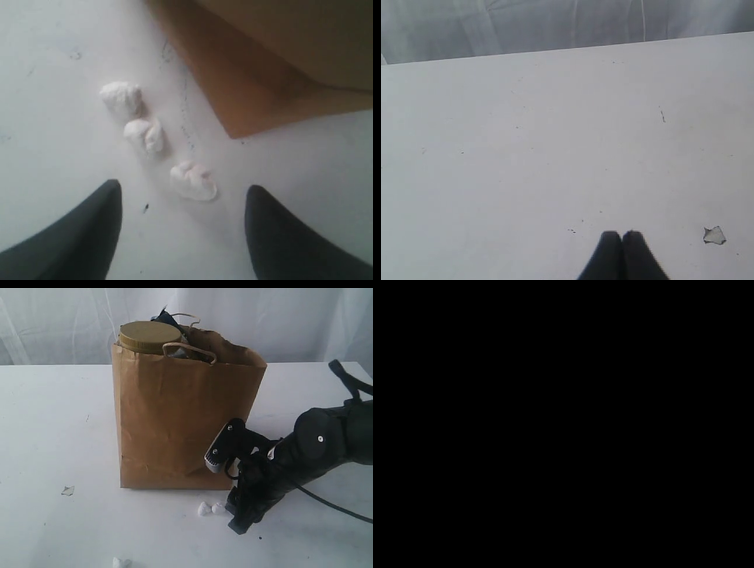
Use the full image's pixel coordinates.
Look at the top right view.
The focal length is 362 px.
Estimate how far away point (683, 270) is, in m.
0.325
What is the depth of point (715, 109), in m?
0.518
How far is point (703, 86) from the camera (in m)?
0.569
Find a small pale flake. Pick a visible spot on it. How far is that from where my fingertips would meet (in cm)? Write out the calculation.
Where the fingertips would meet: pixel (621, 257), depth ~ 12.0 cm
Small pale flake: pixel (715, 235), depth ~ 35.1 cm
Ahead = object depth - fingertip depth = 35.1 - 12.0 = 23.1 cm
Right of the fingertips ~ 9.4 cm
Down from the fingertips ~ 4.0 cm
Distance = sqrt(ahead**2 + right**2 + down**2) = sqrt(23.1**2 + 9.4**2 + 4.0**2) = 25.3 cm
